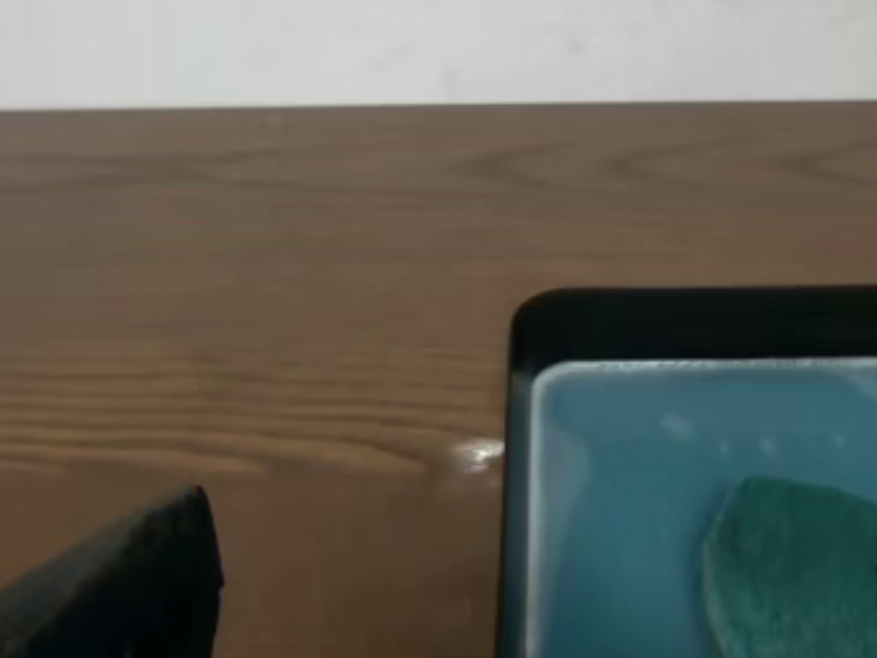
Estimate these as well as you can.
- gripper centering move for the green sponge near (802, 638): 6.8 centimeters right, then 12.8 centimeters down
